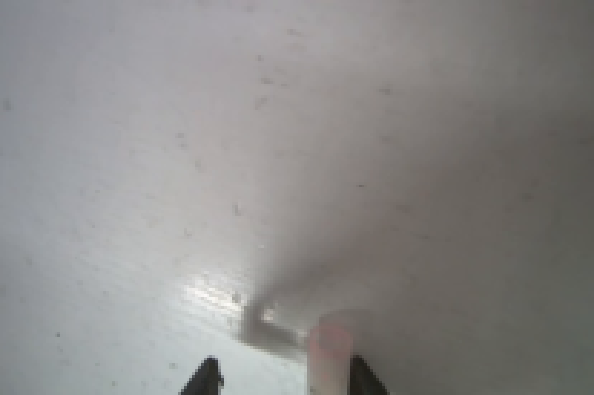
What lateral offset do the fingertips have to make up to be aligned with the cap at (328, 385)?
1.7 centimeters right
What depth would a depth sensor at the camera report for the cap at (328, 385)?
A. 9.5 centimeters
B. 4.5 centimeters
A
